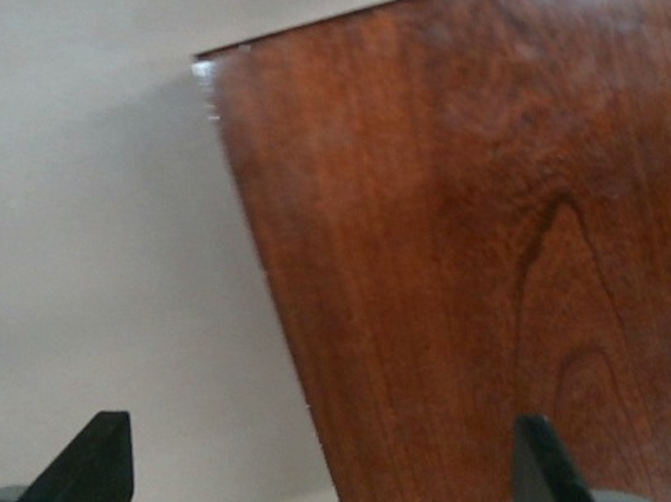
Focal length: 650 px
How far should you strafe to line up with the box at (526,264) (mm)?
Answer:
right by 96
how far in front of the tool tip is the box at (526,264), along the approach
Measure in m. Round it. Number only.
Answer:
0.18
